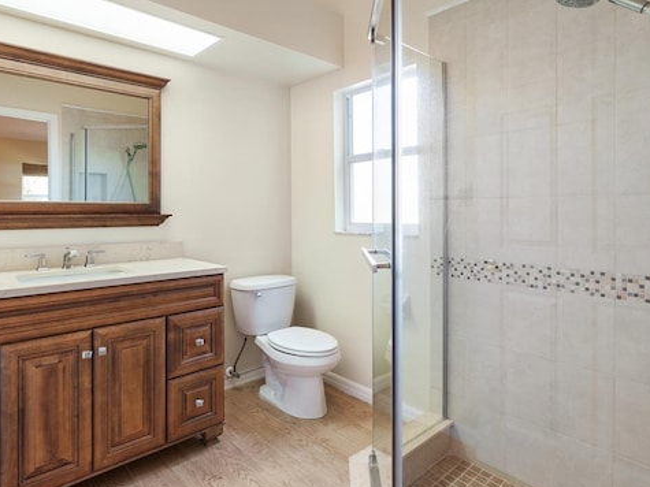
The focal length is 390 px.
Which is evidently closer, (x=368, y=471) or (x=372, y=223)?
(x=368, y=471)

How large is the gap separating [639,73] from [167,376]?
214 cm

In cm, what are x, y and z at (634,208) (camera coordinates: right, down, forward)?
(102, -12, 133)

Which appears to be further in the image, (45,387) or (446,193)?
(446,193)

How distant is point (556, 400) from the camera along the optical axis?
156 cm

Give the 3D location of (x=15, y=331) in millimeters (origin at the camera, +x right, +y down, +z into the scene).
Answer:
(-1104, 312, 1381)

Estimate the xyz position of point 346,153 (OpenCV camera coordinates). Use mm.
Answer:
(141, -591, 2548)

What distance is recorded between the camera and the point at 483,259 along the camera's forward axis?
174 centimetres

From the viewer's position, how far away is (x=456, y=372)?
183cm

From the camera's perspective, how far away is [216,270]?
76.5 inches

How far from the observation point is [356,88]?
7.92 ft

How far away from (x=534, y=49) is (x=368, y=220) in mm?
1258

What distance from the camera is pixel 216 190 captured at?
2.49 m

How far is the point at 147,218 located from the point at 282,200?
97cm

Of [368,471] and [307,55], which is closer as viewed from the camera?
[368,471]

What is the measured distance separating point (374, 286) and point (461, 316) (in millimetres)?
417

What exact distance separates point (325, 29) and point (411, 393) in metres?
2.07

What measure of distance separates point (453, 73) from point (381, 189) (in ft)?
2.02

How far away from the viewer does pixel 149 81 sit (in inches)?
84.3

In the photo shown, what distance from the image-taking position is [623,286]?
137 cm

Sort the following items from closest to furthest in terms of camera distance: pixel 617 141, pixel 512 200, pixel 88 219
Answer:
pixel 617 141, pixel 512 200, pixel 88 219

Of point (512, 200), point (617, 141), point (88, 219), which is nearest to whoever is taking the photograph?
point (617, 141)

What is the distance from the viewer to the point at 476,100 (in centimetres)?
169
